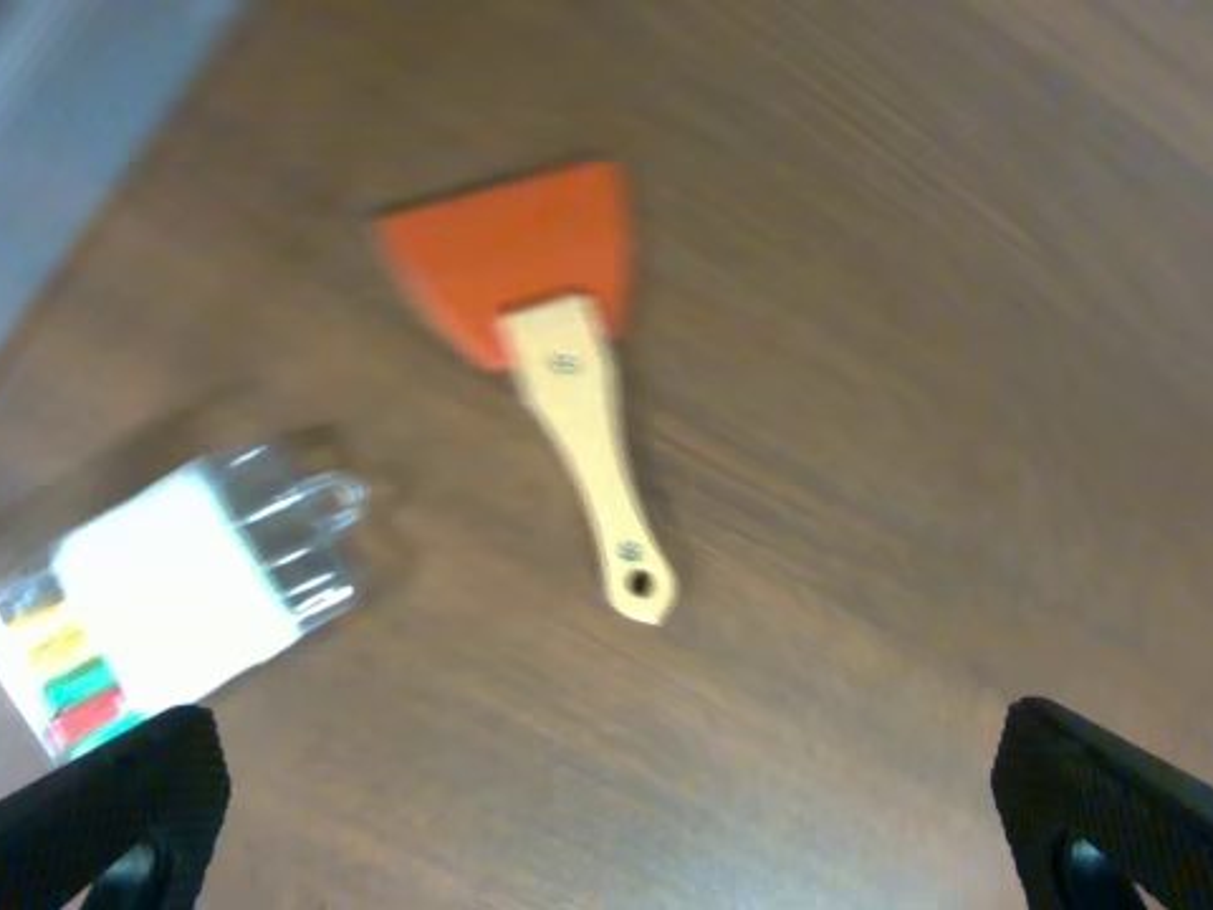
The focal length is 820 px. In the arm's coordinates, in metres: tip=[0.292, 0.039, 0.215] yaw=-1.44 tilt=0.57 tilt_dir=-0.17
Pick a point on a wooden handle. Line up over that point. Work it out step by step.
Wooden handle: at (567, 375)
Spot straight below the gripper: (505, 592)
Gap right in the image ≈ 0.021 m
Gap up in the image ≈ 0.083 m
Image right, in the arm's axes = (cos(yaw), sin(yaw)) = (cos(-1.44), sin(-1.44)) = (0.130, -0.991)
Image up, in the arm's axes = (-sin(yaw), cos(yaw)) = (0.991, 0.130)
Move = gap right · image right + gap up · image up = 0.021 · (0.130, -0.991) + 0.083 · (0.991, 0.130) = (0.085, -0.010) m
New position = tip + move = (0.292, 0.039) + (0.085, -0.010) = (0.377, 0.029) m
Distance to move = √(0.085² + (-0.010)²) = 0.086 m
Already lined up (within 0.02 m)? 0.086 ≥ 0.02, so no
